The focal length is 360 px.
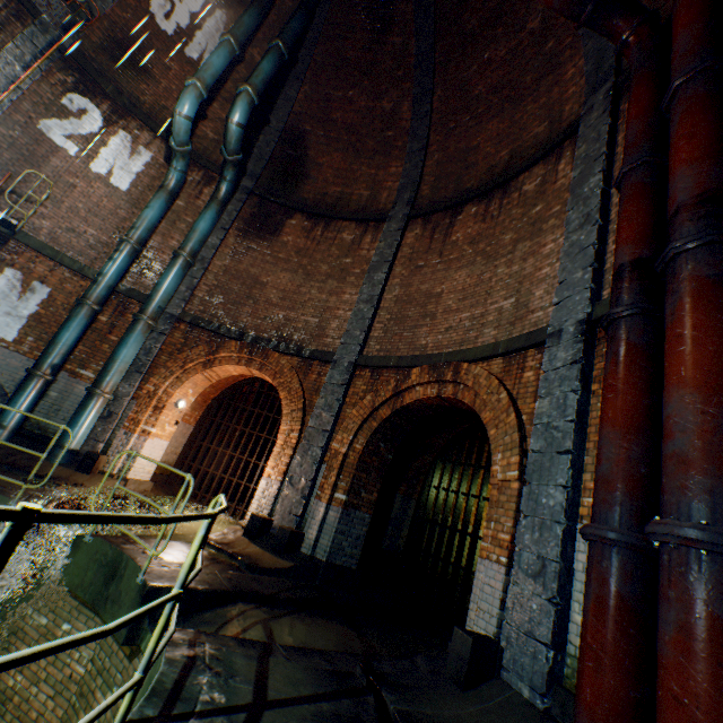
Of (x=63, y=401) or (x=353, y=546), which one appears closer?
(x=353, y=546)

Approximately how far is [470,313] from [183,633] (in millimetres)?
6820

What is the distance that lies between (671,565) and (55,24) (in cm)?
1519

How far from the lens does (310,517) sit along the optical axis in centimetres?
763

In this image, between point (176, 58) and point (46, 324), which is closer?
point (46, 324)

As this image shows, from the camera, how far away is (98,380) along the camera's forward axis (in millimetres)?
8961

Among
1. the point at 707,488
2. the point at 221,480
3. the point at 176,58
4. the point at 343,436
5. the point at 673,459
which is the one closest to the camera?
the point at 707,488

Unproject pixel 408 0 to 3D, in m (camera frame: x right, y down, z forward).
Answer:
(1.46, -11.25, 11.27)

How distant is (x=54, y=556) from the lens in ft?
18.0

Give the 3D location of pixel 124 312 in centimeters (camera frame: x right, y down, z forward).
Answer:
(-651, -135, 994)

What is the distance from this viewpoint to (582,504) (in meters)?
3.91

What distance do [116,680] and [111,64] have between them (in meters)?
14.2

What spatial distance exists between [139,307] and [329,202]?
676 centimetres

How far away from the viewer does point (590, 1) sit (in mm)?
5199

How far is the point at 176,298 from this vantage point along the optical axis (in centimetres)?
1031

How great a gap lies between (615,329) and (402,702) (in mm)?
4025

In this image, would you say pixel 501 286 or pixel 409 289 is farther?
pixel 409 289

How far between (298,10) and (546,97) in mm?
8242

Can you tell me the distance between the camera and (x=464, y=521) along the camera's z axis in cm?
855

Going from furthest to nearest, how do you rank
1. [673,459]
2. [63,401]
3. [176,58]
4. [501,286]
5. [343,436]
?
[176,58] → [63,401] → [343,436] → [501,286] → [673,459]

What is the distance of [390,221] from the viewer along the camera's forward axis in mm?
10922

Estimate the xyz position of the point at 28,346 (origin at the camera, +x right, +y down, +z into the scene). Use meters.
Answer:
(-8.12, -0.37, 8.83)

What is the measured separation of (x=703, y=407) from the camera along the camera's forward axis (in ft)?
7.47
